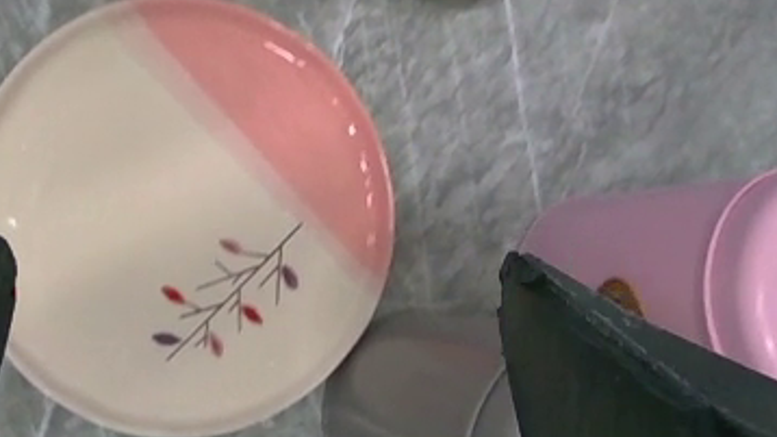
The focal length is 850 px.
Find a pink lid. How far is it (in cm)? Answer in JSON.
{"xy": [775, 322], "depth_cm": 32.4}
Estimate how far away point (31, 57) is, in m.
0.39
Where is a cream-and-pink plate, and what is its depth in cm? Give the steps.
Pixel: (176, 166)
Endpoints: (98, 9), (262, 419)
Apparent size = sqrt((262 - 98)^2 + (419 - 9)^2) = 442 px
Actual size: about 21.0 cm
Depth = focal length * actual size / apparent size = 850 * 21.0 / 442 = 40.4 cm
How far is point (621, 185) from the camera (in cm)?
50.4
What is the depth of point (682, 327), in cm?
35.2
